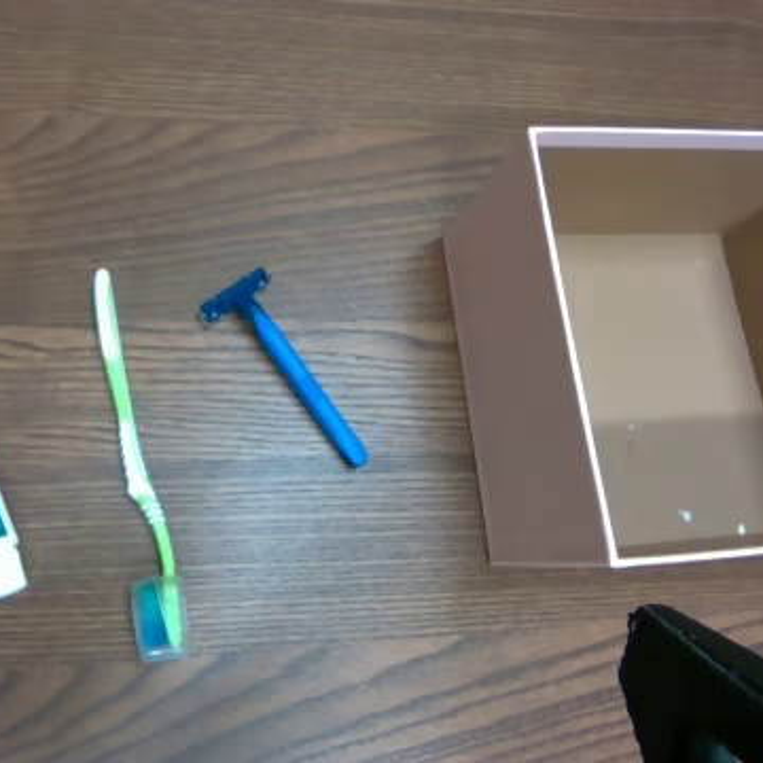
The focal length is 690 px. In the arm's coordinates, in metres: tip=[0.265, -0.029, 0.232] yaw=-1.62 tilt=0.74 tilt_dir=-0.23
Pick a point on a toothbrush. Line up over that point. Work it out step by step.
Toothbrush: pixel (157, 647)
Spot straight below the gripper: (202, 589)
Offset right in the image ≈ -0.020 m
Offset up in the image ≈ -0.025 m
Image right, in the arm's axes = (cos(yaw), sin(yaw)) = (cos(-1.62), sin(-1.62)) = (-0.049, -0.999)
Image up, in the arm's axes = (-sin(yaw), cos(yaw)) = (0.999, -0.049)
Move = offset right * image right + offset up * image up = -0.020 * (-0.049, -0.999) + (-0.025) * (0.999, -0.049) = (-0.024, 0.021) m
Target = tip + move = (0.265, -0.029) + (-0.024, 0.021) = (0.241, -0.008) m
Length of the move = sqrt((-0.024)^2 + 0.021^2) = 0.032 m
Already lined up (within 0.02 m)? 0.032 >= 0.02, so no
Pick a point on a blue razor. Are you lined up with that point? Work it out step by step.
Blue razor: pixel (234, 299)
Spot straight below the gripper: (202, 589)
Offset right in the image ≈ 0.009 m
Offset up in the image ≈ 0.142 m
Image right, in the arm's axes = (cos(yaw), sin(yaw)) = (cos(-1.62), sin(-1.62)) = (-0.049, -0.999)
Image up, in the arm's axes = (-sin(yaw), cos(yaw)) = (0.999, -0.049)
Move = offset right * image right + offset up * image up = 0.009 * (-0.049, -0.999) + 0.142 * (0.999, -0.049) = (0.141, -0.016) m
Target = tip + move = (0.265, -0.029) + (0.141, -0.016) = (0.406, -0.045) m
Length of the move = sqrt(0.141^2 + (-0.016)^2) = 0.142 m
Lined up (within 0.02 m)? 0.142 >= 0.02, so no
